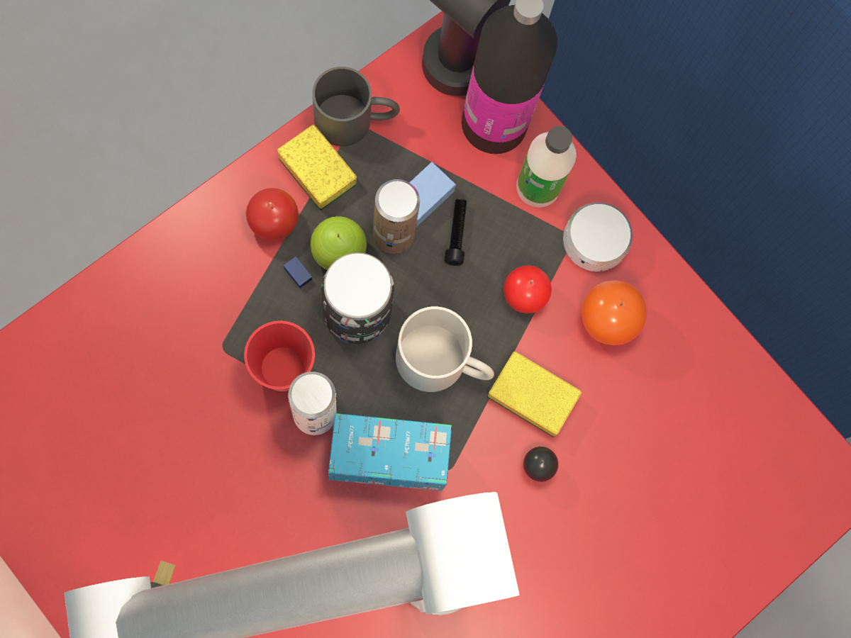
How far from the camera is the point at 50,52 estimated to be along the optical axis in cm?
231.2

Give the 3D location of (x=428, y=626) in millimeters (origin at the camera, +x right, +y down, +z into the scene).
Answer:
(4, 364, 1404)

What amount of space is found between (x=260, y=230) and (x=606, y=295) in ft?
1.421

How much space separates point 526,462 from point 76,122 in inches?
50.62

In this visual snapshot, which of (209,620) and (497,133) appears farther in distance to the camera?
(497,133)

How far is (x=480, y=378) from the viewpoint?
145.4 centimetres

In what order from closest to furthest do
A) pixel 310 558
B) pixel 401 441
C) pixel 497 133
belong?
pixel 310 558 → pixel 401 441 → pixel 497 133

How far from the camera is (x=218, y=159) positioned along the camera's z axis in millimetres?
2280

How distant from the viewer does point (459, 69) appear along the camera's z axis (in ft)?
5.052

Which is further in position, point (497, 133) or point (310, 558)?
point (497, 133)

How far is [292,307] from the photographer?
1490 mm

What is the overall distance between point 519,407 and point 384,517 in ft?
0.695

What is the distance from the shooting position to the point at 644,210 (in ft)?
7.166

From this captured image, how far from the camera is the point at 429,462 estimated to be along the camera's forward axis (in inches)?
54.41

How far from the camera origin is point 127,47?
2.324 m

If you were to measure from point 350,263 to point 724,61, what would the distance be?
0.650m

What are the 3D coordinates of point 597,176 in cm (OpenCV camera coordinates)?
(22.6, -18.7, 156.0)

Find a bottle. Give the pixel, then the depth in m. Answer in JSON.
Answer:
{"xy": [546, 167], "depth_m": 1.428}

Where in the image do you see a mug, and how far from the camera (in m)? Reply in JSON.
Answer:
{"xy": [346, 102], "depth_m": 1.559}
